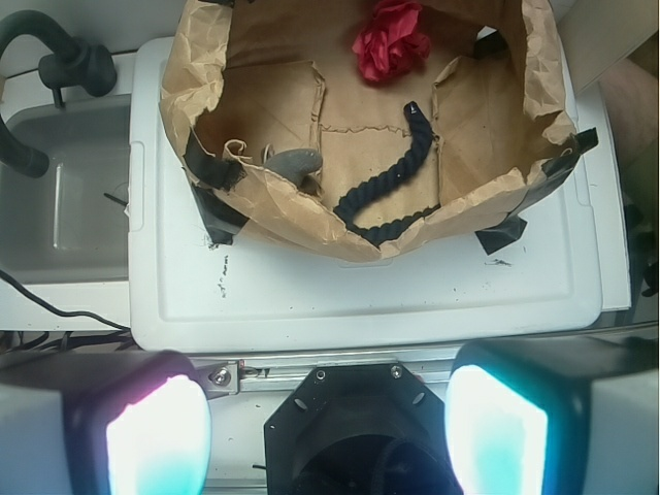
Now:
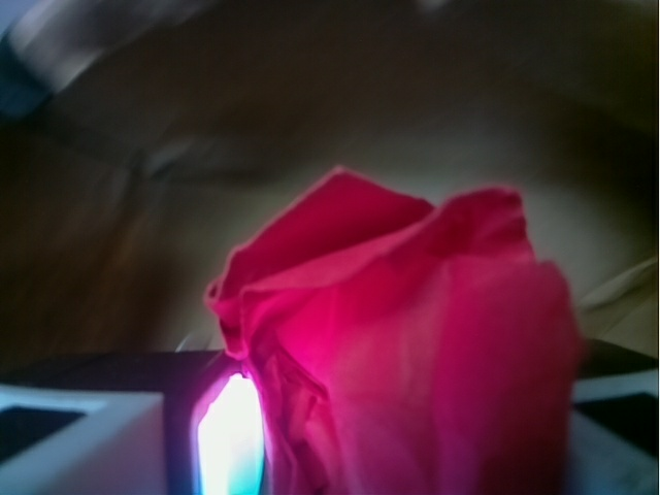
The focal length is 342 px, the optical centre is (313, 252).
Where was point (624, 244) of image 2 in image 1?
[440, 68]
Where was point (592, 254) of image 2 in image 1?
[429, 74]
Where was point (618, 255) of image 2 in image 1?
[439, 73]
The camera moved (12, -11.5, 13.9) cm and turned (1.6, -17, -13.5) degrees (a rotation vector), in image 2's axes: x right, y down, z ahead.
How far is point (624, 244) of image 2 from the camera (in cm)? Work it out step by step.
In image 1: (440, 68)
Lens distortion: too large to triangulate
Estimated depth ≈ 11.4 cm
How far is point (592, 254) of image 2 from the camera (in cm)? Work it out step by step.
In image 1: (429, 74)
Lens distortion: too large to triangulate
Estimated depth ≈ 11.7 cm
